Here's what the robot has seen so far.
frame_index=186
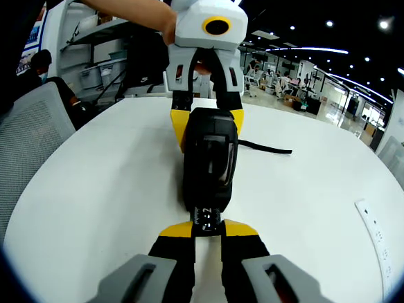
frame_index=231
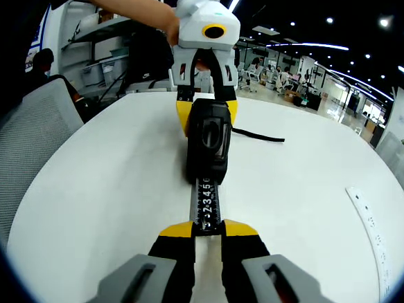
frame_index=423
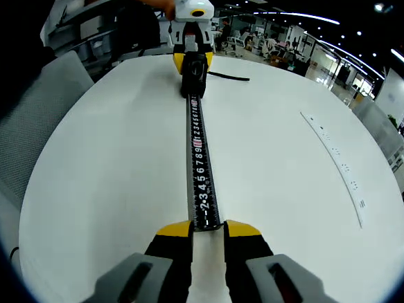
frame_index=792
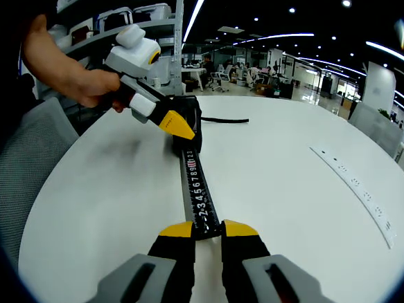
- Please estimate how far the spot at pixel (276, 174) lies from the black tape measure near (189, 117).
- 15.2 centimetres.
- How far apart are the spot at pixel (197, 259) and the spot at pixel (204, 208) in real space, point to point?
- 5.0 centimetres.
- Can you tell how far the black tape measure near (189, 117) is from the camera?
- 20.7 centimetres.
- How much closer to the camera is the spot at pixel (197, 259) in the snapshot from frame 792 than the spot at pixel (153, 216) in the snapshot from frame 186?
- 2.4 centimetres.
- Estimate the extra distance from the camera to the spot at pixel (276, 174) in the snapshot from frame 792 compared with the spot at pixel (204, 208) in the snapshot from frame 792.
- 6.5 centimetres.
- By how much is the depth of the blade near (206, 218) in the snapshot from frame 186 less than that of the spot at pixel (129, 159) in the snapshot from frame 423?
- 4.8 centimetres.
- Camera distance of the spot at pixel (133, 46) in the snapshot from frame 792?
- 14.4 centimetres.
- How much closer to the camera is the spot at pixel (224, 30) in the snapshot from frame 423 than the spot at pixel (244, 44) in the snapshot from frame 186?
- 119.7 centimetres.
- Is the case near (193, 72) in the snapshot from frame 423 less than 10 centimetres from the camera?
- No.
